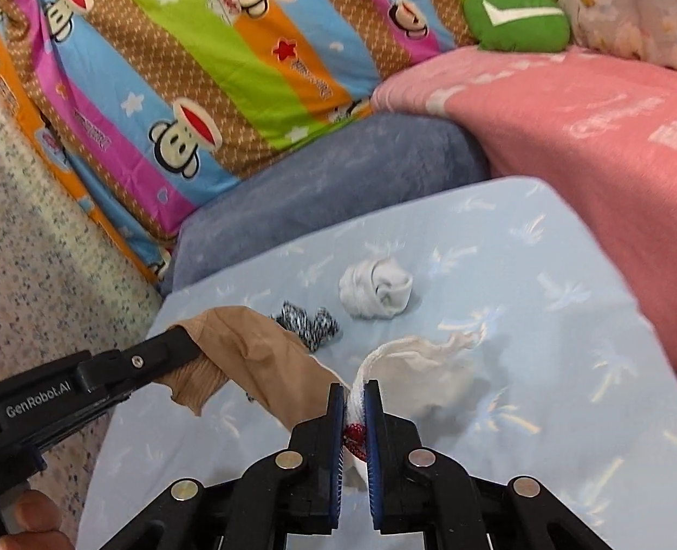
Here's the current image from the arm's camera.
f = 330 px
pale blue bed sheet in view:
1
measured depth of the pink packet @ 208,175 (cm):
Not visible
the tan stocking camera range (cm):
15
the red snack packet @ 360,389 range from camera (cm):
Red snack packet not visible
